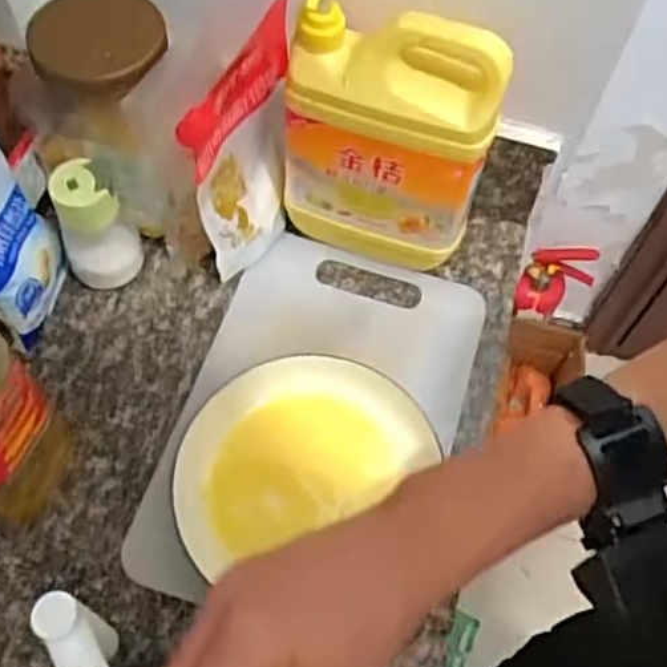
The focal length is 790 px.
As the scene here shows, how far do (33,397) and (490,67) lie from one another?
34.9 centimetres

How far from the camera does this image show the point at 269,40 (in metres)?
0.578

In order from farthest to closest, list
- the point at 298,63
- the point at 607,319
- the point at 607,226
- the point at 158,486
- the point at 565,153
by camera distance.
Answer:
the point at 607,319 → the point at 607,226 → the point at 565,153 → the point at 158,486 → the point at 298,63

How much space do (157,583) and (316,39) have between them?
0.373 m

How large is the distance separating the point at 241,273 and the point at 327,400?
0.142m

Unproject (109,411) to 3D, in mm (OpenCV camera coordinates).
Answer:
(-167, 58, 598)

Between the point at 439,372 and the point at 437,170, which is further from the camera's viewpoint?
the point at 439,372

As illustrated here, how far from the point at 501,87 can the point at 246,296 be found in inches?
10.17

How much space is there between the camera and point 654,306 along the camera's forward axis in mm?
1394

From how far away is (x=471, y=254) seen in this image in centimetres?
68.2

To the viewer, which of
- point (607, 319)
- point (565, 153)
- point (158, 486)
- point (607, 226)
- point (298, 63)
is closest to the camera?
point (298, 63)

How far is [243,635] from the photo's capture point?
12.36 inches

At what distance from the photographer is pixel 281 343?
62.8cm

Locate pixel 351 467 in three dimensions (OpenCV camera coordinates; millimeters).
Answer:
(13, 94, 568)

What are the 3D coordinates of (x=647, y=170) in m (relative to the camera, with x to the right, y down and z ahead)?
(0.459, -0.238, 1.143)

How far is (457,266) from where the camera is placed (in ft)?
2.196

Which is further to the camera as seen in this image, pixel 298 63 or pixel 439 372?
pixel 439 372

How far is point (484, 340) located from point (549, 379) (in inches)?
29.03

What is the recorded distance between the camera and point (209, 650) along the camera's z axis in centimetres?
31.7

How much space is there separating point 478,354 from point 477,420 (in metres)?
0.064

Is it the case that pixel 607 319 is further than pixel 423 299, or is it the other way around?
pixel 607 319

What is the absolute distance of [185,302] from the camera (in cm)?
64.0

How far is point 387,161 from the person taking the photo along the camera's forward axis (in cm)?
55.4
